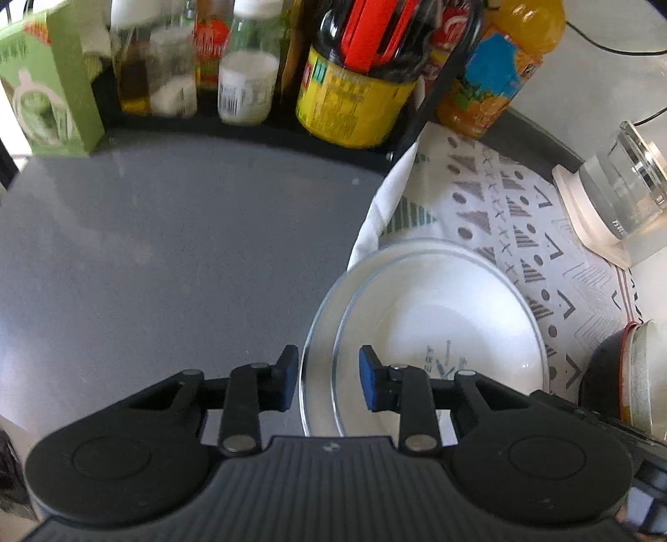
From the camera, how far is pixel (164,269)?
About 0.212 m.
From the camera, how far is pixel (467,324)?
About 0.232 m.
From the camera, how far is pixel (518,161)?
About 0.393 m.
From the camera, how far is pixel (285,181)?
About 0.270 m.
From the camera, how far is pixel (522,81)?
About 0.273 m.
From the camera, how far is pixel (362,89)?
About 0.213 m.
